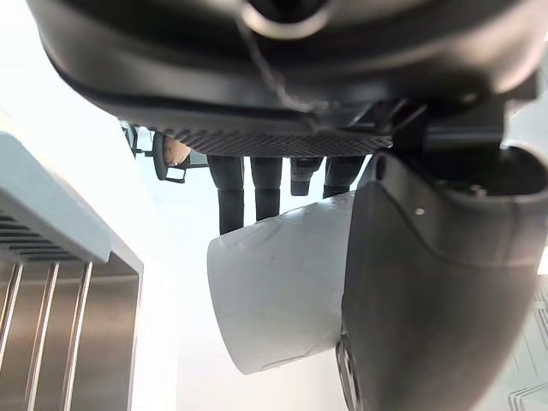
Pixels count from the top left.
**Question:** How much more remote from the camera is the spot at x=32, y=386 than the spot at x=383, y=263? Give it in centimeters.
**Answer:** Approximately 10.8 centimetres.

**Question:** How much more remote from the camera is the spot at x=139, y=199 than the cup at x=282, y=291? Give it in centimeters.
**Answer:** Approximately 37.0 centimetres.

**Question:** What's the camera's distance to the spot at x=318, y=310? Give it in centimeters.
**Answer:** Approximately 9.4 centimetres.

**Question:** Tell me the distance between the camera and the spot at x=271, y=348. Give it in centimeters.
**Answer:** Approximately 9.5 centimetres.

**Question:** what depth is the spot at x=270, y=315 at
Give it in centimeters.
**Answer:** Approximately 9.6 centimetres.

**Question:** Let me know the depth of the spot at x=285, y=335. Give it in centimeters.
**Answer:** Approximately 9.5 centimetres.

